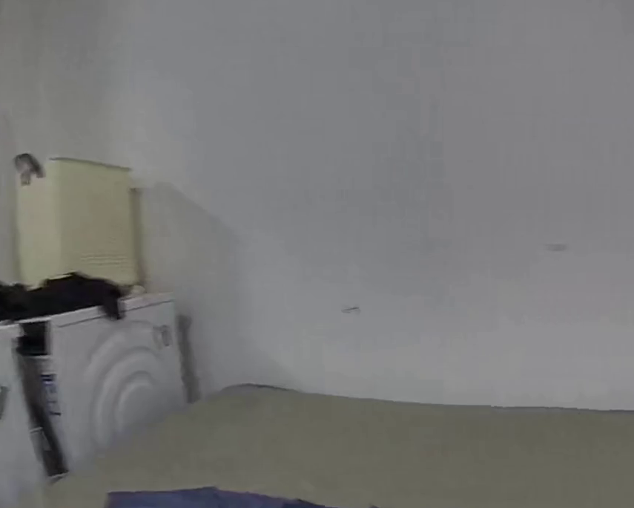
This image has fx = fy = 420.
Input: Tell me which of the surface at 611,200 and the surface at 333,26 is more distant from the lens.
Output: Measured from the camera, the farther of the surface at 611,200 and the surface at 333,26 is the surface at 333,26.
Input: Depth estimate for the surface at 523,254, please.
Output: The camera depth at the surface at 523,254 is 1.18 metres.
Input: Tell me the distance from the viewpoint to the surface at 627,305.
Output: The surface at 627,305 lies at roughly 1.07 metres from the camera.
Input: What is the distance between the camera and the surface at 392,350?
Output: The camera sees the surface at 392,350 at a depth of 1.29 metres.
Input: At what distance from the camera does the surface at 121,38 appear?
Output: The z-distance from the camera to the surface at 121,38 is 1.65 metres.
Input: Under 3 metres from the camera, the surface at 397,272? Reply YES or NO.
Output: YES
